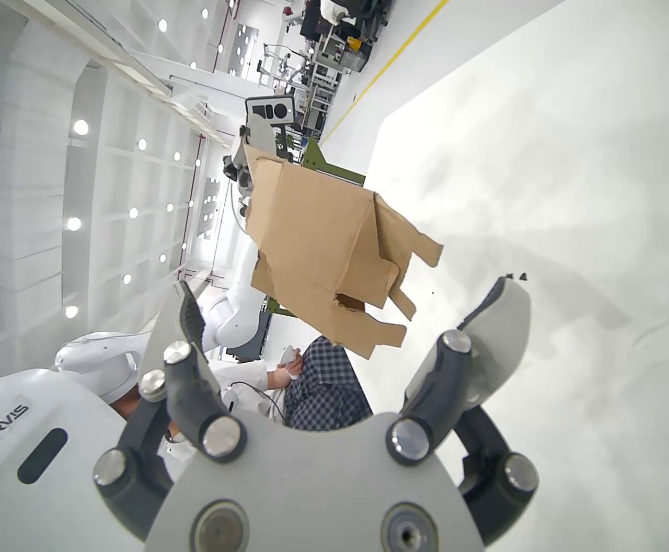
Question: I'm trying to figure out if pixel <360, 81> or the carton at <313, 245> is closer to the camera. Which?
A: pixel <360, 81> B: the carton at <313, 245>
Answer: B: the carton at <313, 245>

Question: Which one is less deep in the scene, pixel <449, 41> or pixel <463, 130>?
A: pixel <449, 41> B: pixel <463, 130>
Answer: B: pixel <463, 130>

Question: Distance, the carton at <313, 245> to pixel <449, 41>?
A: 1.223 m B: 0.836 m C: 1.789 m D: 0.571 m
Answer: C: 1.789 m

